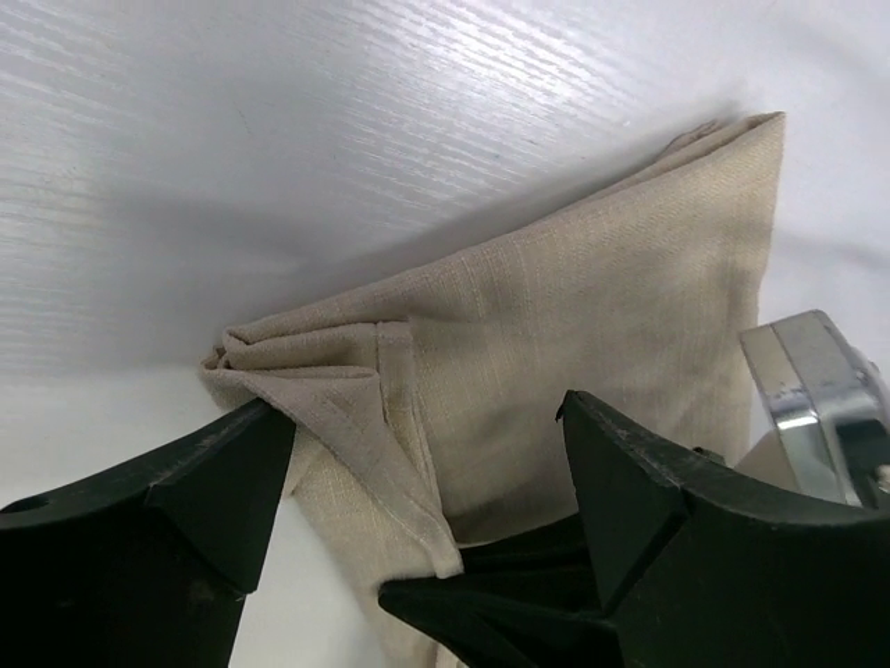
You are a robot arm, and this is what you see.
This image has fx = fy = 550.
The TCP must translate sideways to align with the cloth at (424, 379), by 0.002 m left.
